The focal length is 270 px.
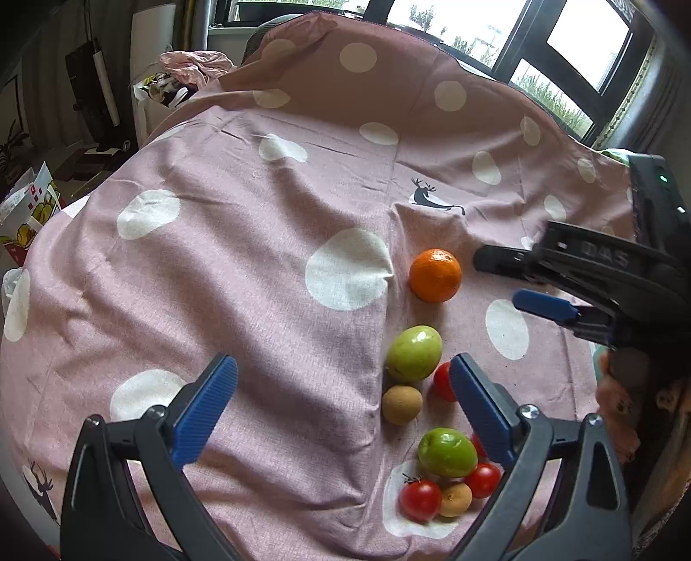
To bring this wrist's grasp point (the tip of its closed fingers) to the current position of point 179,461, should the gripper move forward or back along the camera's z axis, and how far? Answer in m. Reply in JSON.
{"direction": "back", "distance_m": 0.077}

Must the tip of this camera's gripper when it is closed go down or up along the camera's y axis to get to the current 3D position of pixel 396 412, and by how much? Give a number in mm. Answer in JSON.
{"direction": "down", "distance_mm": 47}

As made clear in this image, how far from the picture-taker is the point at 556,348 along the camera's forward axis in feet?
0.75

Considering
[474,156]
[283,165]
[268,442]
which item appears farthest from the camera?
[474,156]

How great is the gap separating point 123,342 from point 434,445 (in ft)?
0.71

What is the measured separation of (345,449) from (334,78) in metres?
0.53

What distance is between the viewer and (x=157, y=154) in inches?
9.23

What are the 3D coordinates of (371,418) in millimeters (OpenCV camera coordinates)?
(14, 74, 130)

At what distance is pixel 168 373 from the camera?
13.6 cm

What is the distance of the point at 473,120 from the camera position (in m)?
0.40

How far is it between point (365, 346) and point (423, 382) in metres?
0.06

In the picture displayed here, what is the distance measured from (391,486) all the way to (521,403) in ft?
0.49

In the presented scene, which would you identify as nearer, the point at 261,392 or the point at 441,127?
the point at 261,392

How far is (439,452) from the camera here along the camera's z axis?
130mm

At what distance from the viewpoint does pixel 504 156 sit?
40.0cm

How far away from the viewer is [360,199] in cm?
28.2

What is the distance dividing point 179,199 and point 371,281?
199 mm

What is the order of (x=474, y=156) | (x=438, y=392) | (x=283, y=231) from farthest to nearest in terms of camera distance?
1. (x=474, y=156)
2. (x=283, y=231)
3. (x=438, y=392)

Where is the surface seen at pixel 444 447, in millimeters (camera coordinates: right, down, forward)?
(59, 100, 131)

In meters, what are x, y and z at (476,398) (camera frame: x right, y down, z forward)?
(0.049, 0.043, 0.084)

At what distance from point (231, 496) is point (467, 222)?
32.0 centimetres

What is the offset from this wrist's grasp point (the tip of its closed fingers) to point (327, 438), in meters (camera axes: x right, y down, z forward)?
(-0.010, 0.048, -0.007)

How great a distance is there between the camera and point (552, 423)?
5.6 centimetres

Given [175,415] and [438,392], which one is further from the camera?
[438,392]

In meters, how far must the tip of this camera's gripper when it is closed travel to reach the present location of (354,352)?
0.03

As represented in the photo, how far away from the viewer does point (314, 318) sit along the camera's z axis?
175mm
